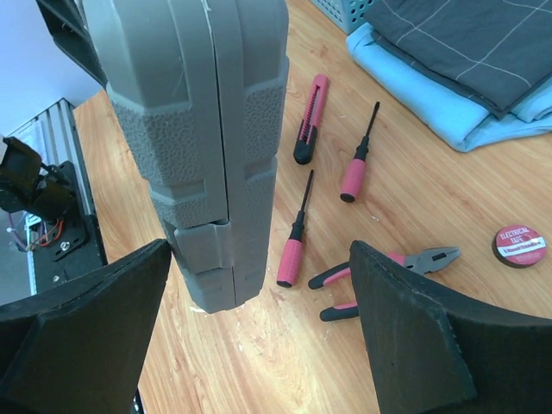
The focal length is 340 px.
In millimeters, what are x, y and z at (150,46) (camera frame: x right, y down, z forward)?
(-26, -34, 70)

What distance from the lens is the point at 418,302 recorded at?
0.08 meters

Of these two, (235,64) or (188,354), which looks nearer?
(235,64)

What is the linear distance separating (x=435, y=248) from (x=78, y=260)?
504 millimetres

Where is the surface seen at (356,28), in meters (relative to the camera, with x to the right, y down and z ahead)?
(0.135, -0.286, 0.541)

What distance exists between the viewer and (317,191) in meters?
0.44

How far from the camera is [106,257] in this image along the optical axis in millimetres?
516

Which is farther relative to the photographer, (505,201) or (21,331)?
(505,201)

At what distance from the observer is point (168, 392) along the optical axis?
1.276 feet

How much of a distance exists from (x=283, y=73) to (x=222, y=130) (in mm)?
23

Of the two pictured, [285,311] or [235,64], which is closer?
[235,64]

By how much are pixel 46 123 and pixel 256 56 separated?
0.82 metres

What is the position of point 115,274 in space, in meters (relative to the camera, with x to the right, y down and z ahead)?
(-0.048, 0.021, 0.101)

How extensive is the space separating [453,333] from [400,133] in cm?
41.5

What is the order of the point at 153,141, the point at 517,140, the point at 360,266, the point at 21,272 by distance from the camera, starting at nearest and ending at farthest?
1. the point at 153,141
2. the point at 360,266
3. the point at 517,140
4. the point at 21,272

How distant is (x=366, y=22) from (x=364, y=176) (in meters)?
0.25

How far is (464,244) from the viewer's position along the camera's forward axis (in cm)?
35.8

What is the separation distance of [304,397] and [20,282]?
492 mm

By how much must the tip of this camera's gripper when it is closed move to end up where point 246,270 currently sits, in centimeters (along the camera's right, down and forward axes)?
(-0.7, 1.3, 1.9)

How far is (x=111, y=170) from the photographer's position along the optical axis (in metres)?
0.59

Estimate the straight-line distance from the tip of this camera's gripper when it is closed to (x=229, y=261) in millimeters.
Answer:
15

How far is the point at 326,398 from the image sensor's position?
13.23 inches

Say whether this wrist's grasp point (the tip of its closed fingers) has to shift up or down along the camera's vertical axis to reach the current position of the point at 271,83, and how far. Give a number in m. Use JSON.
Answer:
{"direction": "up", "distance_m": 0.052}

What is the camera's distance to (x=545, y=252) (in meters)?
0.32

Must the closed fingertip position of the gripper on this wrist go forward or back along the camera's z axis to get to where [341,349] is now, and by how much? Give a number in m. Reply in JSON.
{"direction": "forward", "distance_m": 0.202}

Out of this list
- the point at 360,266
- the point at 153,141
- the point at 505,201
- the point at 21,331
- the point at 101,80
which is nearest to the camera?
the point at 21,331

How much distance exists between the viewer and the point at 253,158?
0.347 ft
